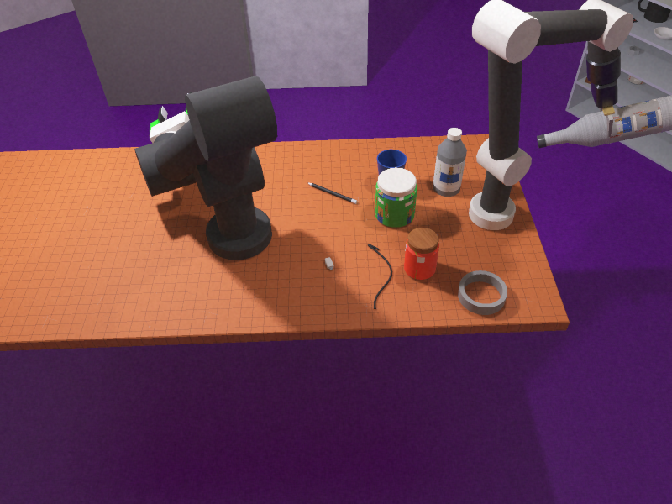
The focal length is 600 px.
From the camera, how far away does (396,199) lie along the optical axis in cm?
127.7

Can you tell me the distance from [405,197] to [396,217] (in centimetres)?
5.7

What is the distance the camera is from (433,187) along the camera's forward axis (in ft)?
4.667

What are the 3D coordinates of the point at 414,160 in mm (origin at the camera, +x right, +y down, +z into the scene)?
(197, -230, 1504)

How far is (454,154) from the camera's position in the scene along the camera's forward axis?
1323 millimetres

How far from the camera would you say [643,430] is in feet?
5.504

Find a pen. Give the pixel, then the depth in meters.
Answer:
(333, 193), 1.415 meters

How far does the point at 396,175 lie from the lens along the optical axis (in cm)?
130.0

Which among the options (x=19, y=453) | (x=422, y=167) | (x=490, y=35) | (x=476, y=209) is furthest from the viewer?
(x=19, y=453)

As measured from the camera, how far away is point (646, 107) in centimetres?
133.2

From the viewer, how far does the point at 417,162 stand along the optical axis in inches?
58.92

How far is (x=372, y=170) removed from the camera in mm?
1479

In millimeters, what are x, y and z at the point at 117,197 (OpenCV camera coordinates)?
(-523, -129, 1434)

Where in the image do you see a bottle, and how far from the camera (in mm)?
(449,165), 1340 mm

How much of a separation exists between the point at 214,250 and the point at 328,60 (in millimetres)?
1753

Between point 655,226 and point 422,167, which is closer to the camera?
point 422,167

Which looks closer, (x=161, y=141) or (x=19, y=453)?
(x=161, y=141)

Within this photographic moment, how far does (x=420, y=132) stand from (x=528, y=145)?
1.516ft

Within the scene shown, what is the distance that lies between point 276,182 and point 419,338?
749mm
